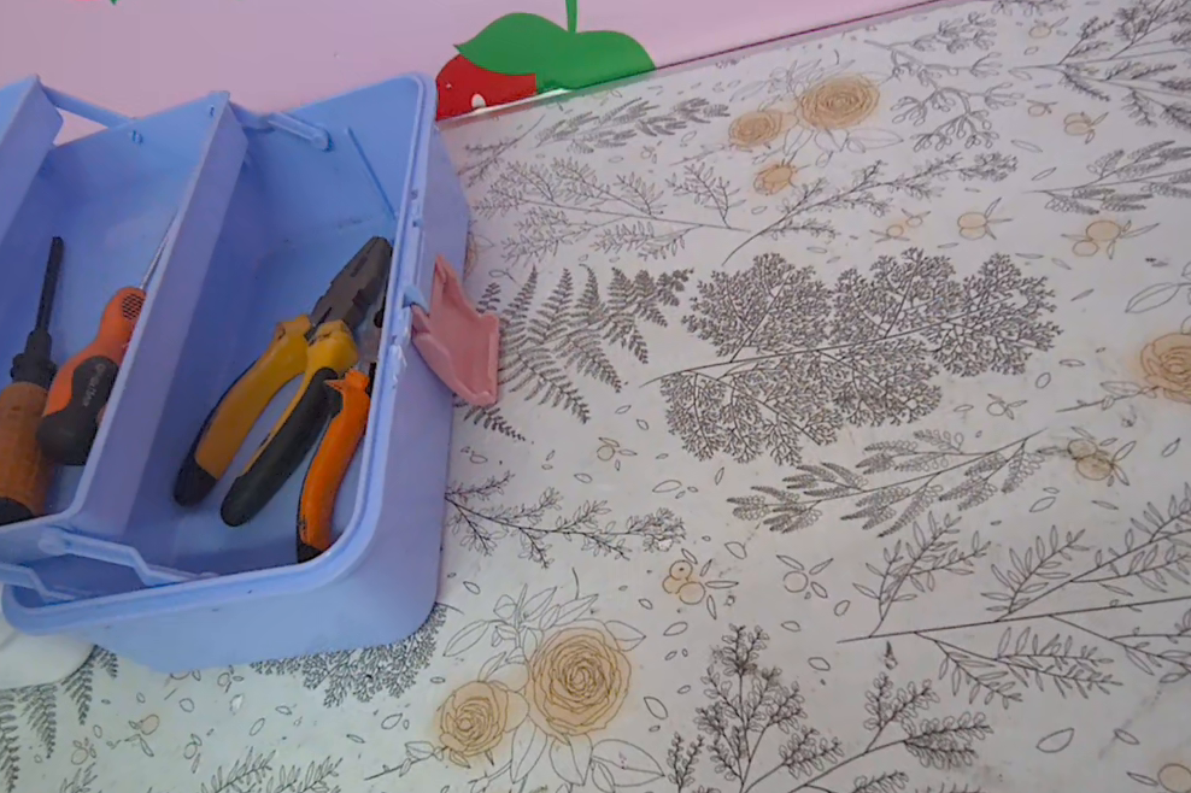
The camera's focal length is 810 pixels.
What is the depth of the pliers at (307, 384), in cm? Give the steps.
Actual size ≈ 15.8 cm
Opposite edges: (248, 521), (372, 237)
Size in the image = sqrt((372 - 248)^2 + (521 - 237)^2) = 310 px
Distance from the camera = focal length * actual size / size in the image = 810 * 15.8 / 310 = 41.3 cm
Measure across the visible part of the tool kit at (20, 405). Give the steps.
Actual size ≈ 25.6 cm
Opposite edges: (17, 85), (23, 680)
Size in the image = sqrt((23 - 17)^2 + (680 - 85)^2) = 595 px
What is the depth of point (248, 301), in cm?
45.2
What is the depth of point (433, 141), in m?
0.38
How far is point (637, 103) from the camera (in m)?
0.46
